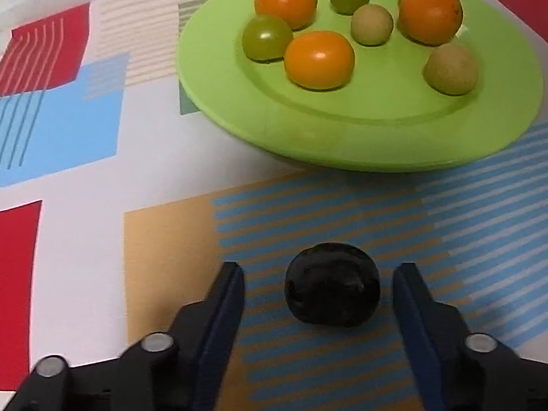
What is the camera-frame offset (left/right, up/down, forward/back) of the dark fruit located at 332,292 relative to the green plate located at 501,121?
Left by 8.4 centimetres / down by 6.0 centimetres / back by 5.6 centimetres
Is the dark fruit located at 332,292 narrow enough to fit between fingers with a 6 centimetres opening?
Yes
